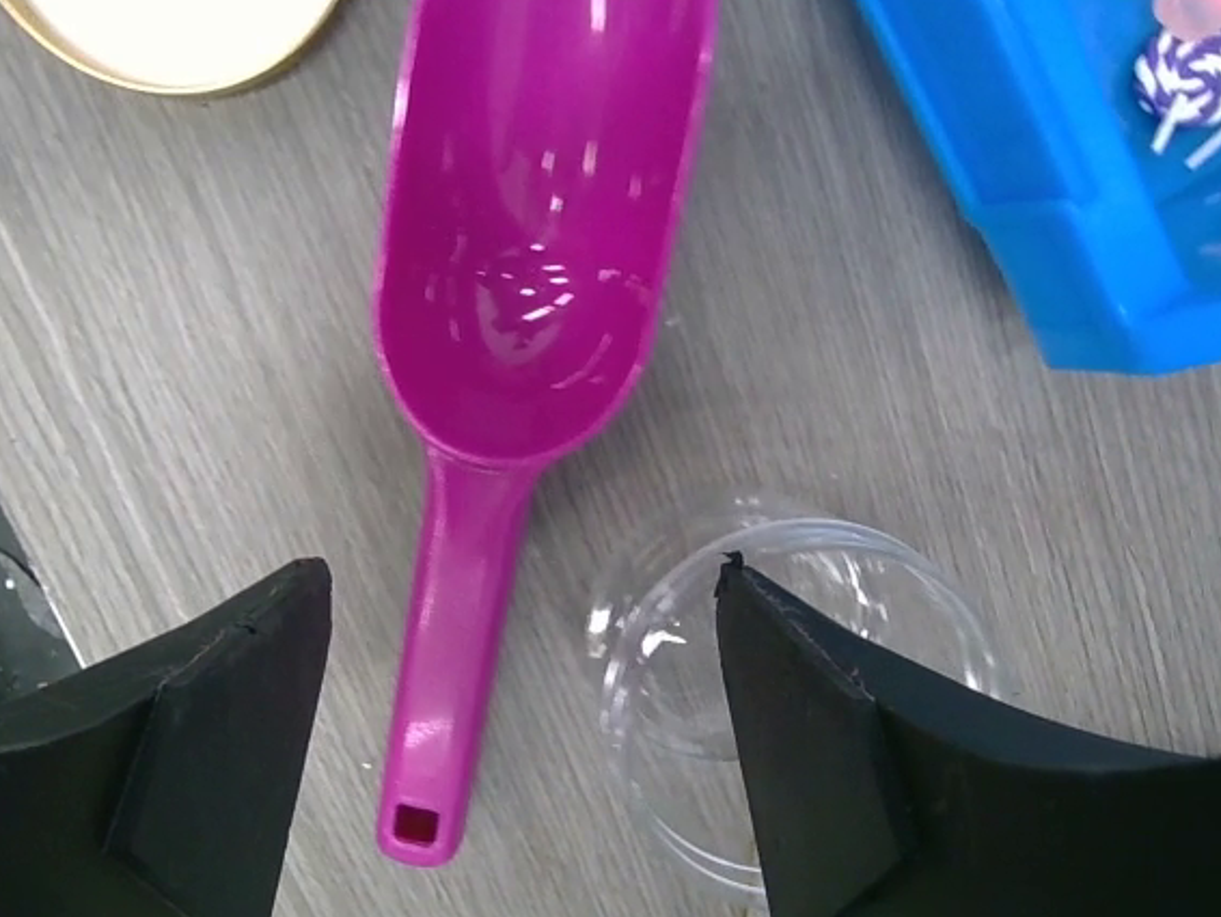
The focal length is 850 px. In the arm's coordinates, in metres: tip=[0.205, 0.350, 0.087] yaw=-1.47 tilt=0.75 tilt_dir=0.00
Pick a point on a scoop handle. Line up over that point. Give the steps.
Scoop handle: pixel (477, 505)
Where the gripper would land: (508, 547)
Error right in the image: about -0.007 m
Error up in the image: about 0.010 m
Image right, in the arm's axes = (cos(yaw), sin(yaw)) = (cos(-1.47), sin(-1.47)) = (0.101, -0.995)
Image up, in the arm's axes = (-sin(yaw), cos(yaw)) = (0.995, 0.101)
Move = error right * image right + error up * image up = -0.007 * (0.101, -0.995) + 0.010 * (0.995, 0.101) = (0.009, 0.008) m
Target = tip + move = (0.205, 0.350) + (0.009, 0.008) = (0.214, 0.358) m
Length of the move = sqrt(0.009^2 + 0.008^2) = 0.012 m
Lined up already (within 0.02 m)? 0.012 < 0.02, so yes
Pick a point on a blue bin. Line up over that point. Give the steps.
Blue bin: pixel (1010, 59)
Where the gripper would land: (508, 547)
Error right in the image: about 0.094 m
Error up in the image: about 0.098 m
Image right, in the arm's axes = (cos(yaw), sin(yaw)) = (cos(-1.47), sin(-1.47)) = (0.101, -0.995)
Image up, in the arm's axes = (-sin(yaw), cos(yaw)) = (0.995, 0.101)
Move = error right * image right + error up * image up = 0.094 * (0.101, -0.995) + 0.098 * (0.995, 0.101) = (0.107, -0.084) m
Target = tip + move = (0.205, 0.350) + (0.107, -0.084) = (0.312, 0.266) m
Length of the move = sqrt(0.107^2 + (-0.084)^2) = 0.136 m
Lined up already (within 0.02 m)? 0.136 >= 0.02, so no
